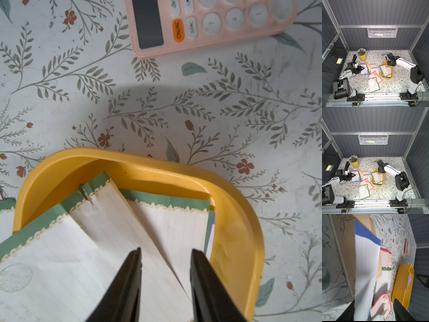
Give me the depth of the pink calculator @ 210,25. In m, please. Answer in a sentence.
From the lens, the pink calculator @ 210,25 is about 0.147 m away.
please estimate depth for pixel 40,205
In m, please. Answer in a sentence.
Relative to the camera, pixel 40,205 sits at a depth of 0.139 m.
whats closer to the camera pixel 292,284 or pixel 19,258
Answer in a sentence.
From the camera's viewpoint, the closer of pixel 292,284 and pixel 19,258 is pixel 19,258.
camera-to-pixel 314,10 minus camera-to-pixel 1,246 (m)? Answer in a sentence.
Relative to the camera, pixel 314,10 is deeper than pixel 1,246 by 0.024 m.
Distance from pixel 40,205 to the pink calculator @ 210,25 (m)? Answer in a sentence.
The distance separating the pink calculator @ 210,25 and pixel 40,205 is roughly 0.189 m.
Camera distance of pixel 119,197 (m)? Answer in a sentence.
Pixel 119,197 is at a depth of 0.157 m.
How much distance separates the camera from pixel 102,218 (m)? Answer in a sentence.
Relative to the camera, pixel 102,218 sits at a depth of 0.146 m.
how far apart pixel 292,284 and pixel 102,218
In m, please. Answer in a sentence.
The actual distance between pixel 292,284 and pixel 102,218 is close to 0.190 m.
